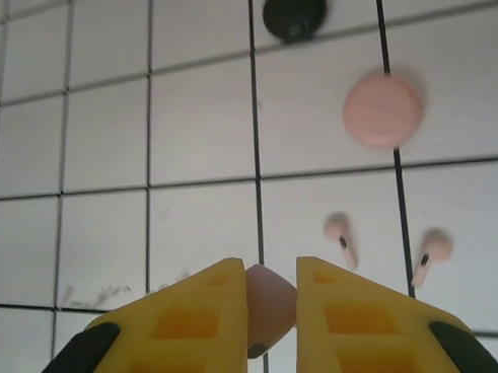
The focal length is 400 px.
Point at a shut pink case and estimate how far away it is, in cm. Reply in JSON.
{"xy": [383, 110], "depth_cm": 25.2}
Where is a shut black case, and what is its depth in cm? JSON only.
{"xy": [294, 9], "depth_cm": 28.9}
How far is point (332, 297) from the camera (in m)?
0.072
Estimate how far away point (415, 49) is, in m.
0.271
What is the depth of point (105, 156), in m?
0.358
